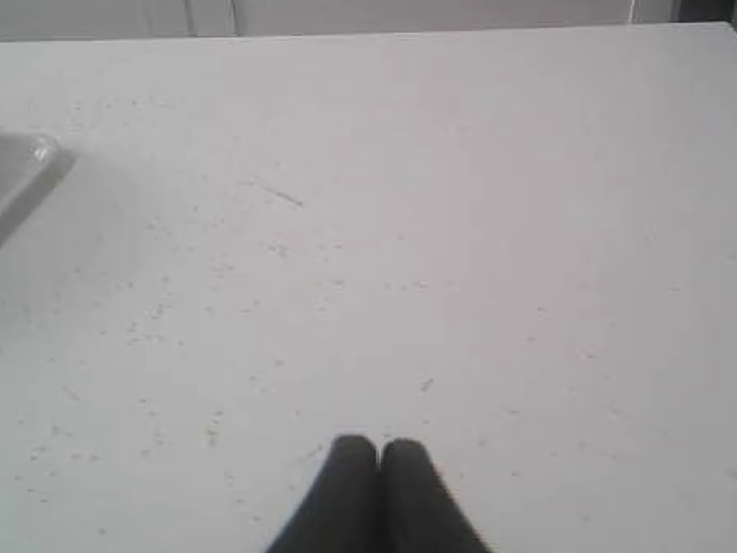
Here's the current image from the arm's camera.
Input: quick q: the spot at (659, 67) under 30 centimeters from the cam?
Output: No
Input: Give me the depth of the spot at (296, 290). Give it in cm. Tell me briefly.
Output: From the viewpoint of this photo, the spot at (296, 290) is 40.5 centimeters away.
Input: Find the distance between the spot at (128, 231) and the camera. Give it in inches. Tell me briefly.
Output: From the lens, the spot at (128, 231) is about 18.1 inches away.
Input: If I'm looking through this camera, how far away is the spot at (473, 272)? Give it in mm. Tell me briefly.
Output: The range from the camera to the spot at (473, 272) is 409 millimeters.
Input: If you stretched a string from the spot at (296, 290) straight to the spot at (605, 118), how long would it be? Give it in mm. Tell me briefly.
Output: The 3D distance between the spot at (296, 290) and the spot at (605, 118) comes to 259 millimeters.
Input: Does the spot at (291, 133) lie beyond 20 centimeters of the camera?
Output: Yes
